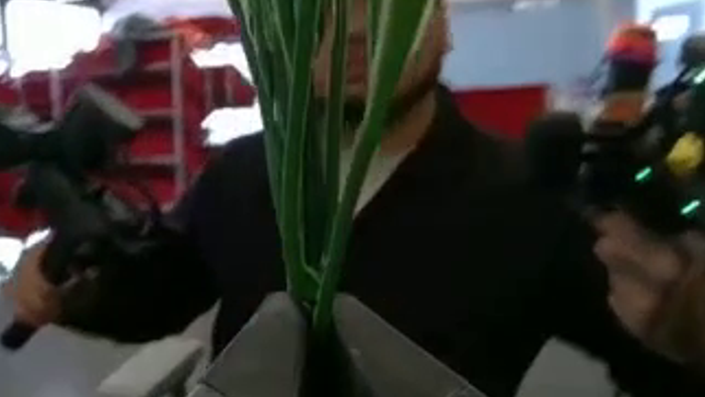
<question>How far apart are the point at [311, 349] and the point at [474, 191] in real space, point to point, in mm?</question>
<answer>582</answer>
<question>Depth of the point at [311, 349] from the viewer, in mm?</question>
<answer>89</answer>
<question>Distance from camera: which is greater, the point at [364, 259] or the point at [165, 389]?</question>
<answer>point at [165, 389]</answer>
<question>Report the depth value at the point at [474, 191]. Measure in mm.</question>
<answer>660</answer>
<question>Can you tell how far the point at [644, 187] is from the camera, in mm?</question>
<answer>433</answer>
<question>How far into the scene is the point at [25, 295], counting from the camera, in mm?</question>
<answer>632</answer>
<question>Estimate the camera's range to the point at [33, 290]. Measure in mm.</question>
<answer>630</answer>
